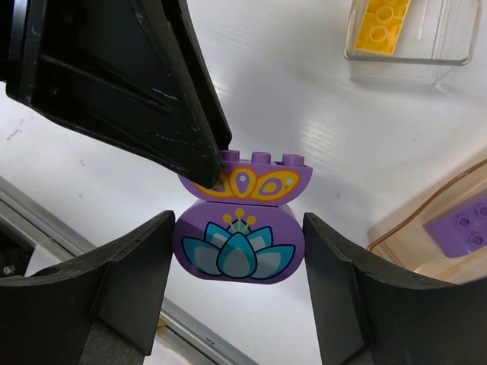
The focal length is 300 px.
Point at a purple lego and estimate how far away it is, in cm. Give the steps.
Position in the image: (236, 236)
Edge pixels: (187, 211), (296, 221)
Apparent size = sqrt((296 - 187)^2 + (221 - 211)^2) = 109 px
Real size ≈ 5.0 cm
Distance = focal length * real size / apparent size = 300 * 5.0 / 109 = 13.8 cm
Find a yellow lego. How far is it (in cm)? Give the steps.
Position in the image: (384, 15)
Edge pixels: (363, 18), (400, 30)
Apparent size = sqrt((400 - 363)^2 + (30 - 18)^2) = 39 px
Real size ≈ 3.1 cm
Distance = focal length * real size / apparent size = 300 * 3.1 / 39 = 23.8 cm
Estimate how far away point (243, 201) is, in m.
0.13
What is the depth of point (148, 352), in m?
0.11
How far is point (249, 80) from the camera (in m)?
0.30
